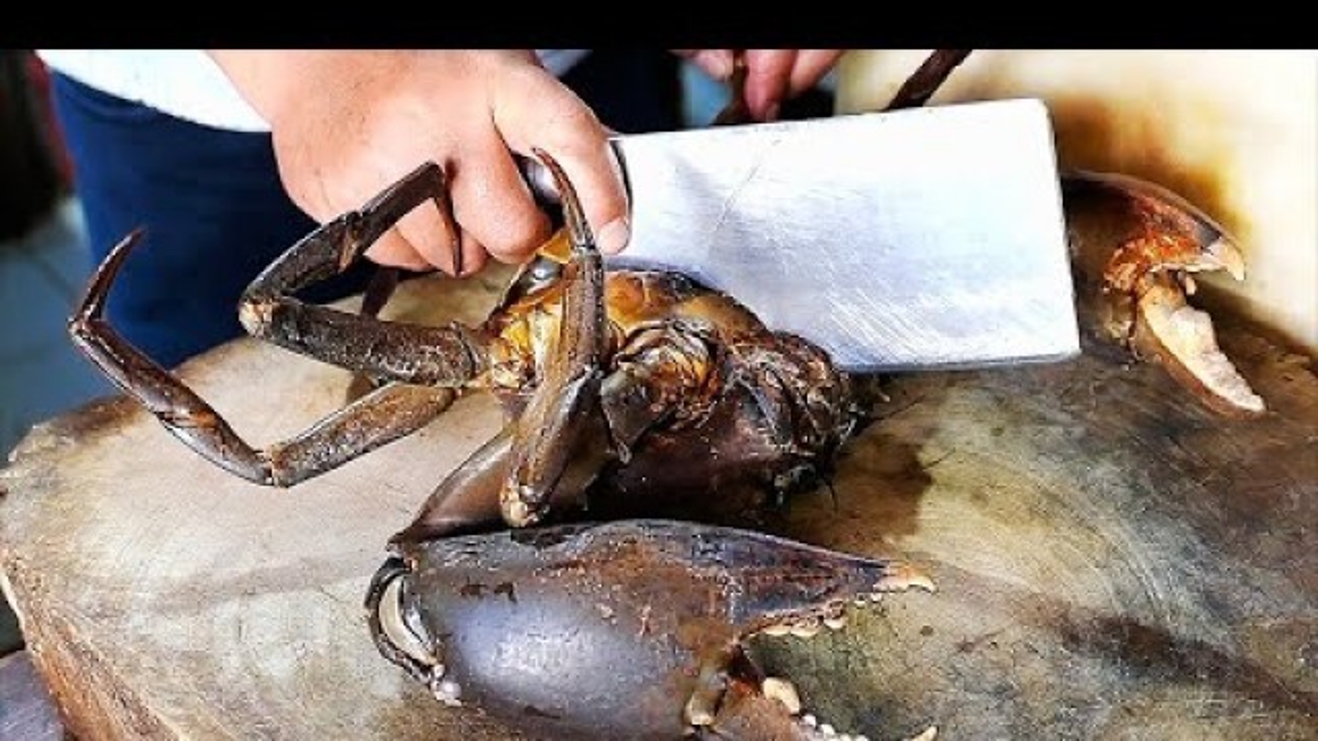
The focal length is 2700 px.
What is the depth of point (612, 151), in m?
1.081
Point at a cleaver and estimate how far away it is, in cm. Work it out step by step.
Position in the image: (865, 231)
Opposite edges: (528, 178), (1067, 260)
Apparent size = sqrt((1067 - 528)^2 + (260 - 178)^2) = 545 px
Real size ≈ 22.0 cm
Distance from the camera = focal length * real size / apparent size = 2700 * 22.0 / 545 = 109.0 cm
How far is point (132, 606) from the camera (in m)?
1.060
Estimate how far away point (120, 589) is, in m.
1.067
